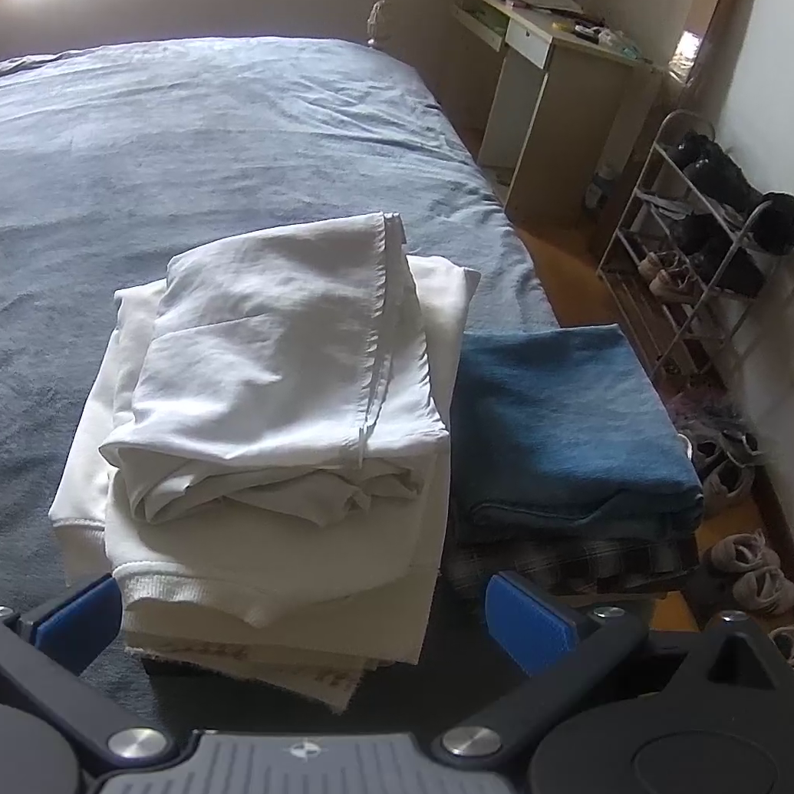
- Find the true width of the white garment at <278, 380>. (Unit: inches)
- 8.4 in
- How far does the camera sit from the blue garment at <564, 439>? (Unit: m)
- 0.454 m
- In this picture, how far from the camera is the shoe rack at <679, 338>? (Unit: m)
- 1.258 m
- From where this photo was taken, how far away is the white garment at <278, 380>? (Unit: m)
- 0.338 m
